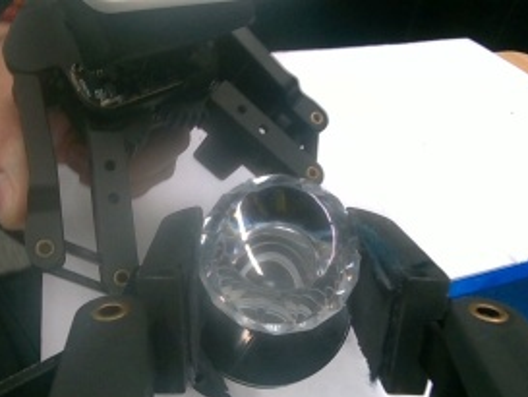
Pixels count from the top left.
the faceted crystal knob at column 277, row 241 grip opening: 3.4 cm
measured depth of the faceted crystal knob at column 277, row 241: 9.2 cm
